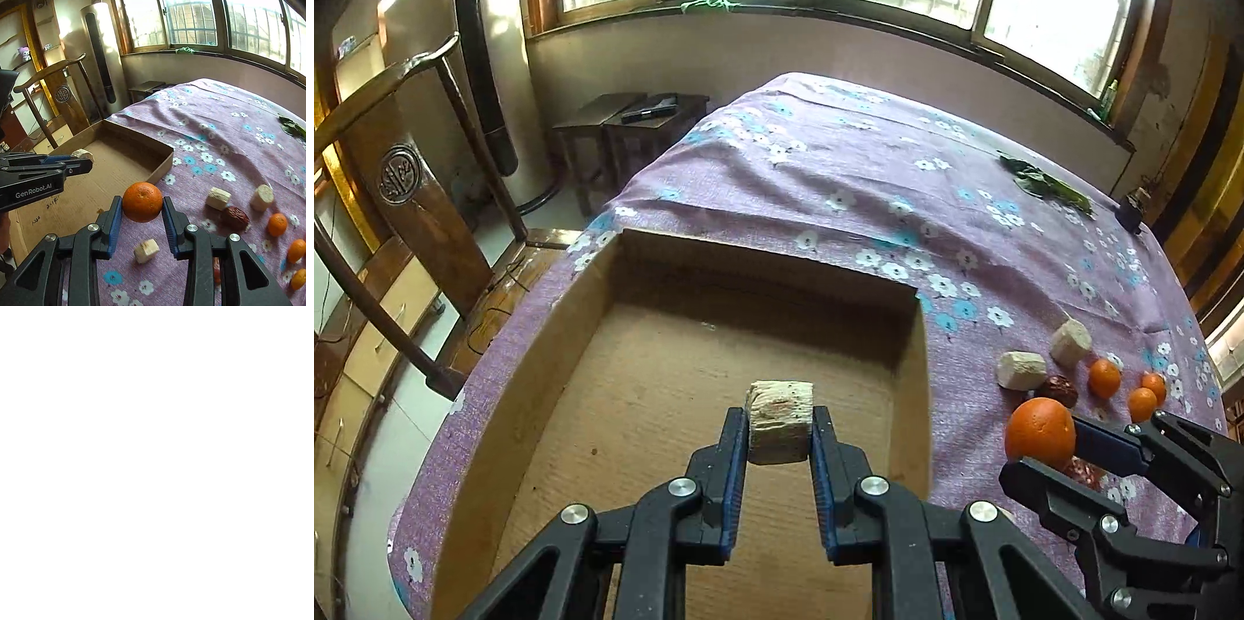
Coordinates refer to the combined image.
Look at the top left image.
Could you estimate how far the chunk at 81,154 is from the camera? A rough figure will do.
16 cm.
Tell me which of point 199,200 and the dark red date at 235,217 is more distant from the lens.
Point 199,200.
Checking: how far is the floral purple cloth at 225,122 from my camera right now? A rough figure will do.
34 cm.
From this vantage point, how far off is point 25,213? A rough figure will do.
18 cm.
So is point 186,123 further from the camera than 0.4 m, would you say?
Nope.
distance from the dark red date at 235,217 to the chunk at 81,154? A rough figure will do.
21 cm.
